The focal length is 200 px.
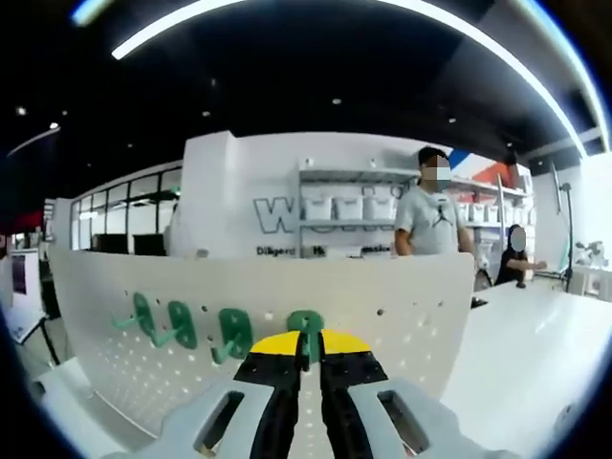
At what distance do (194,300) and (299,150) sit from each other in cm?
278.7

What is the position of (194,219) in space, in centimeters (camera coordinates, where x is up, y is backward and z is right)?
(22.7, -238.7, -152.5)

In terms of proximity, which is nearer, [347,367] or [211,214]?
[347,367]

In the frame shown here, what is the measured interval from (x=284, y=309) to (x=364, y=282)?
0.190ft

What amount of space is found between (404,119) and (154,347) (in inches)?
117.78

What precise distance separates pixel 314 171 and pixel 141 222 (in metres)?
3.729

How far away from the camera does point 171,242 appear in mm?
2201

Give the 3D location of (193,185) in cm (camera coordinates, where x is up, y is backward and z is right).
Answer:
(69.3, -239.8, -158.5)

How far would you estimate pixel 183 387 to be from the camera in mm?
136

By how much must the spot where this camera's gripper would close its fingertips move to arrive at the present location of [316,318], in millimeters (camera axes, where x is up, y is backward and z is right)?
(-1, -4, -7)

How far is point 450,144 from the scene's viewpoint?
2.504m

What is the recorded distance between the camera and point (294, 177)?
264.3 centimetres

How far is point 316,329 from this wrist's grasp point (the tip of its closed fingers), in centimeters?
1.1

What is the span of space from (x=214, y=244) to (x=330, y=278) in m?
2.575

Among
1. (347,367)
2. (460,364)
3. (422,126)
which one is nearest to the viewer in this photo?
(347,367)

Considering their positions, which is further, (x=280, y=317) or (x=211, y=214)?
(x=211, y=214)

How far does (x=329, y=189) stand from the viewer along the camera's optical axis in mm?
2575

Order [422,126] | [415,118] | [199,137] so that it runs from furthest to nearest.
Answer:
[199,137] → [422,126] → [415,118]

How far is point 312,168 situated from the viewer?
2.026 metres

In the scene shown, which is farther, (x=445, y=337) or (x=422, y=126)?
(x=422, y=126)

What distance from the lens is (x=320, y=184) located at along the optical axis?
8.271 feet

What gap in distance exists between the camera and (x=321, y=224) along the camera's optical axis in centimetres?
200.3

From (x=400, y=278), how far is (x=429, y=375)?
112 millimetres

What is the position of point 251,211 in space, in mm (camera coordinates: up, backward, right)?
(334, -2653, -775)

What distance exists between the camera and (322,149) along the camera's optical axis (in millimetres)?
2620

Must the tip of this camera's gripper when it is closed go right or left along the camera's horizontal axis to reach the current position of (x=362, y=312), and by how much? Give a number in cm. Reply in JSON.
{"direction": "right", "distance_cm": 2.6}

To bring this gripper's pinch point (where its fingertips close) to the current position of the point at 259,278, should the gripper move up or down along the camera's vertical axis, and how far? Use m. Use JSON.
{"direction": "up", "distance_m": 0.027}
